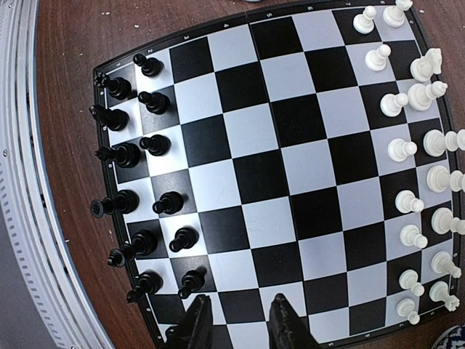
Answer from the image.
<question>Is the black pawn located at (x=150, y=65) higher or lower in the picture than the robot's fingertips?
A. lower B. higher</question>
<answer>B</answer>
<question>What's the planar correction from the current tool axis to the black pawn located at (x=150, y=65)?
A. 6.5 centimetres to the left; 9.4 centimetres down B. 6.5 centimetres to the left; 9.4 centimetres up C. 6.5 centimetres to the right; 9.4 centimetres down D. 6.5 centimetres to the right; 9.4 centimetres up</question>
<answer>B</answer>
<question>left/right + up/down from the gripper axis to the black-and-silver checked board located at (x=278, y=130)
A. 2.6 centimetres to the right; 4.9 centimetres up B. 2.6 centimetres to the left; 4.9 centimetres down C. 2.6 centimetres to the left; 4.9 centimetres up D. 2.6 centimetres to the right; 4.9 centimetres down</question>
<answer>A</answer>
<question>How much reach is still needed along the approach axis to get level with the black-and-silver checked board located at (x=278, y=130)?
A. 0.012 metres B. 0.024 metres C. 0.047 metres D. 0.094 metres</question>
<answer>D</answer>
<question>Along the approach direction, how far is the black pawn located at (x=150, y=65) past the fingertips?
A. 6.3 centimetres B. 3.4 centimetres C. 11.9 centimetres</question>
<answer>C</answer>
